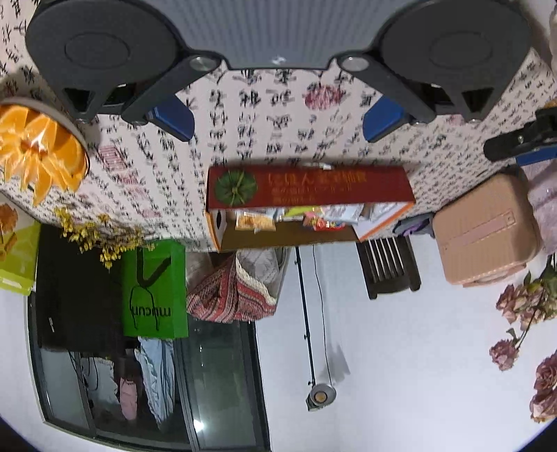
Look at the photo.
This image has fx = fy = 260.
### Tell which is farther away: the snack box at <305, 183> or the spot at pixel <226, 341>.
spot at pixel <226, 341>

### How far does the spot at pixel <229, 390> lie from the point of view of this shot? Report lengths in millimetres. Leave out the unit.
1709

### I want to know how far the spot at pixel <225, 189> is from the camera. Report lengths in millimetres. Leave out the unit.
346

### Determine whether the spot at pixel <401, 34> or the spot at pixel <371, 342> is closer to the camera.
spot at pixel <401, 34>

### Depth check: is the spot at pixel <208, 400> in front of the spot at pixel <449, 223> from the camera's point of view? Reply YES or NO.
NO

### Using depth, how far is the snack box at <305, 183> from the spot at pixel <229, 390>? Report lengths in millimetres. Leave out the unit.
2144

